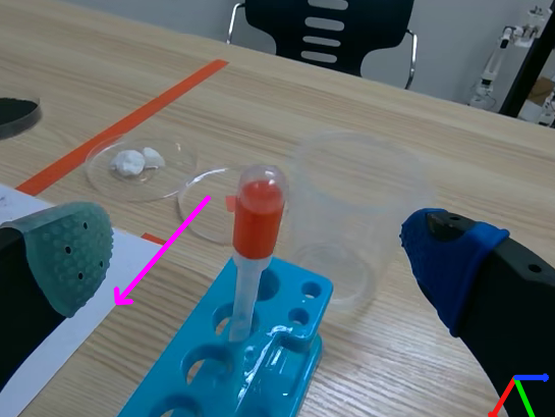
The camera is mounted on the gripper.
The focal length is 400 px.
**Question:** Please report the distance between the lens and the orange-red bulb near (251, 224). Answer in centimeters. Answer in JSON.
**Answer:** {"estimate_cm": 10.1}

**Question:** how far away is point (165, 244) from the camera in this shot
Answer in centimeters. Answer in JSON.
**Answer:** {"estimate_cm": 29.0}

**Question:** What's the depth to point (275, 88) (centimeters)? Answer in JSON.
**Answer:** {"estimate_cm": 49.8}

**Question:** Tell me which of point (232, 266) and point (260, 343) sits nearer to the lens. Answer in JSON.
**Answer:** {"estimate": "point (260, 343)"}

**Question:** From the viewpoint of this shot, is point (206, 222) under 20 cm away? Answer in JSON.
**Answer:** {"estimate": false}

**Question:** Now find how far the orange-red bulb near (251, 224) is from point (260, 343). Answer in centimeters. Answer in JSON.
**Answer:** {"estimate_cm": 7.4}

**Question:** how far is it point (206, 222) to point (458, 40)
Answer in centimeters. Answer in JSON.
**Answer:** {"estimate_cm": 159.4}

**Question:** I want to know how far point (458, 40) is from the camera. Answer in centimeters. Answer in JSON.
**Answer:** {"estimate_cm": 153.1}

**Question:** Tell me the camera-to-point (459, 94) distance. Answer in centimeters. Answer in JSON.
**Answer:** {"estimate_cm": 168.1}

